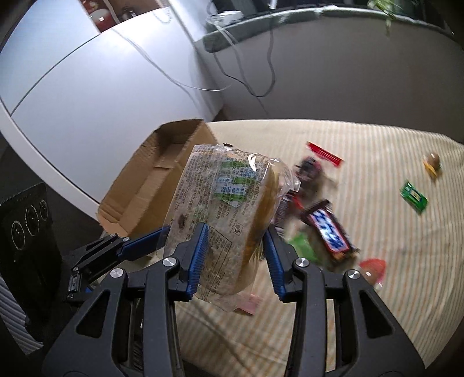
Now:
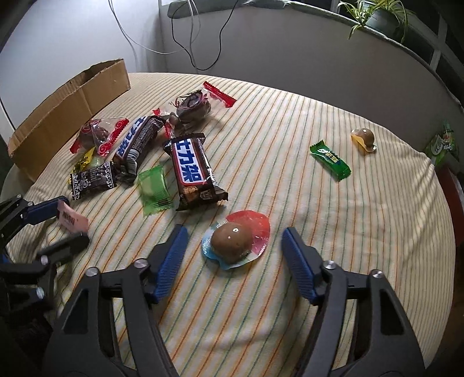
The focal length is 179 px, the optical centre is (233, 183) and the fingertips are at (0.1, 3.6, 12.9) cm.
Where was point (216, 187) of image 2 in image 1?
[353, 248]
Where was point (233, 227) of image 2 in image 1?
[366, 272]
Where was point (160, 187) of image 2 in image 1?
[310, 253]
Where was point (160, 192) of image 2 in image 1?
[311, 257]
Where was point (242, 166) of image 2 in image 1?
[361, 220]
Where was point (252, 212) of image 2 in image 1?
[375, 259]
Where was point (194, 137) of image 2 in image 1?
[323, 206]
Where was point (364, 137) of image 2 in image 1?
[433, 163]
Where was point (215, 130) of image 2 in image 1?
[332, 190]
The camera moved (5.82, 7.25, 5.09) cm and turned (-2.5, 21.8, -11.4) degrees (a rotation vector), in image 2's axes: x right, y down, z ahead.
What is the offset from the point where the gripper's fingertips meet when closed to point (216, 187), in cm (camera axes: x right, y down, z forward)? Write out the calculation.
Same point in image 1: (353, 248)
Lens distortion: too large to triangulate
Estimated depth ≈ 12.6 cm
Right of the camera = (x - centre x) * depth / focal length = (216 - 233) * 12.6 / 179 = -1.2 cm
Down from the camera = (y - centre y) * depth / focal length = (187 - 183) * 12.6 / 179 = 0.3 cm
Offset = (right, down, depth) - fingertips = (-1.2, 0.3, 12.6) - (0.1, 3.6, 12.9) = (-1.3, -3.3, -0.3) cm
Is that point where the fingertips would close? no
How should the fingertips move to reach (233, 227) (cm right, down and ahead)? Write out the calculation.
Same point in image 1: (366, 272)
Lens distortion: too large to triangulate
Estimated depth ≈ 10.7 cm
Right of the camera = (x - centre x) * depth / focal length = (233 - 233) * 10.7 / 179 = 0.0 cm
Down from the camera = (y - centre y) * depth / focal length = (227 - 183) * 10.7 / 179 = 2.6 cm
Offset = (right, down, depth) - fingertips = (0.0, 2.6, 10.7) - (0.1, 3.6, 12.9) = (-0.1, -1.0, -2.2) cm
Is that point where the fingertips would close? maybe
